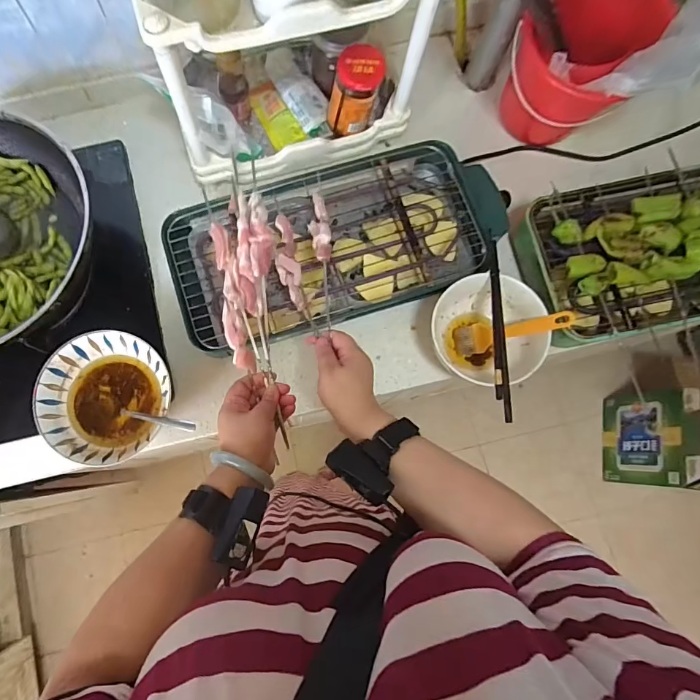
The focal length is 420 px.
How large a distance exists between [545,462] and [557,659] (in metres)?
1.425

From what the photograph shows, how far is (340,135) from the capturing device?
0.690 meters

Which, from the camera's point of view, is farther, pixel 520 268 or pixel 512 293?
pixel 520 268

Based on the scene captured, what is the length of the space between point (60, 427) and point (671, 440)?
4.787 ft

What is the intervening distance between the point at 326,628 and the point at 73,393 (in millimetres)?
479

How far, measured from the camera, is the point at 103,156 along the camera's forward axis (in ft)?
2.163

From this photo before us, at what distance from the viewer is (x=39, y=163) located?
1.844 feet

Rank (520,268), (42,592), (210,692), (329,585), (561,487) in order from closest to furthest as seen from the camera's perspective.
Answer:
1. (210,692)
2. (329,585)
3. (520,268)
4. (42,592)
5. (561,487)

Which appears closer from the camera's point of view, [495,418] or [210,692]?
[210,692]

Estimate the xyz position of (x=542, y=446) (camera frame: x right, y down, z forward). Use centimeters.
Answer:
(66.1, 35.5, 154.4)

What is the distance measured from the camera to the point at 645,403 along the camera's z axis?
1348 mm

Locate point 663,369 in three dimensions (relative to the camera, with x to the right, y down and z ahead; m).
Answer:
(0.856, 0.070, 1.287)

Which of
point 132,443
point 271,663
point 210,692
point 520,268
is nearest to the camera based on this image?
point 210,692

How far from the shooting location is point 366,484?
1.329 feet

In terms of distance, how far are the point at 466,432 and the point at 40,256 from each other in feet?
4.009

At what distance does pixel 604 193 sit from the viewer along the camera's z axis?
68.2 cm

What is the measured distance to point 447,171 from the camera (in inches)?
26.62

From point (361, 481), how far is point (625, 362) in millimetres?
1373

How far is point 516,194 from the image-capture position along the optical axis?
78.5cm

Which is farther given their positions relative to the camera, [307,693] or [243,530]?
[243,530]

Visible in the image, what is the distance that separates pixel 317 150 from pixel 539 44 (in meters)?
0.320

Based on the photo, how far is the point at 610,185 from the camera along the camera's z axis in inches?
27.13

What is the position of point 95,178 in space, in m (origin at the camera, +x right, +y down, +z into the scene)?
(-0.416, -0.272, 0.649)
